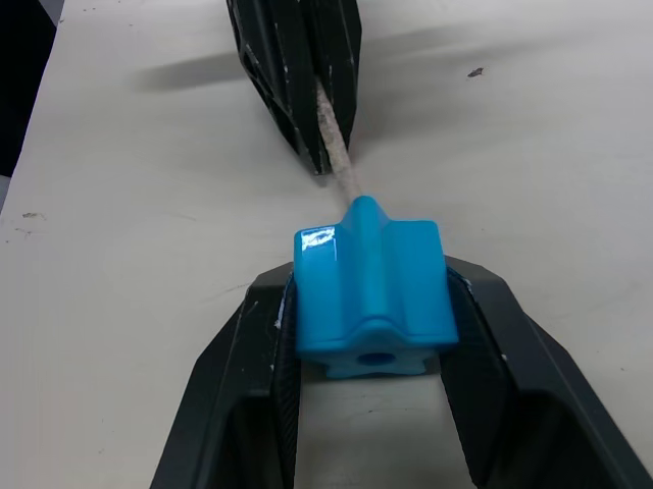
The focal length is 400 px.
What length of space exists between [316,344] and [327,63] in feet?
0.253

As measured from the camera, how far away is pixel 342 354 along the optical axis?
0.077 m

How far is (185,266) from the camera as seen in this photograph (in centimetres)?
10.9

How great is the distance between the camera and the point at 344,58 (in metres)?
0.111

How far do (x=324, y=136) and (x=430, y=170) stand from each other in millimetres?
34

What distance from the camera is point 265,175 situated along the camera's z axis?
0.124 m

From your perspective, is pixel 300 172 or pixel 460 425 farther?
pixel 300 172

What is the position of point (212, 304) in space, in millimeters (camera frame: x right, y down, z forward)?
(-29, 16, 103)

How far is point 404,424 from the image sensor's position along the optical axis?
0.086 metres

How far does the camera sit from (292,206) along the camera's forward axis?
0.118m

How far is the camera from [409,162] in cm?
12.1

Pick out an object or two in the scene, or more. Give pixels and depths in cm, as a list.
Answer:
- blue block (374, 296): 7.3 cm

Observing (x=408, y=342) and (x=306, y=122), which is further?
(x=306, y=122)

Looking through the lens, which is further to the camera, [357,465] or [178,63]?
[178,63]

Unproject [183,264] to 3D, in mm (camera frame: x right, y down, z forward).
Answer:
(-39, 6, 109)

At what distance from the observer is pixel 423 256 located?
81 mm

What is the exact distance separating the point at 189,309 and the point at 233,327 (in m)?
0.040

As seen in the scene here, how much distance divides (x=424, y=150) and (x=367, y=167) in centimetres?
1.9
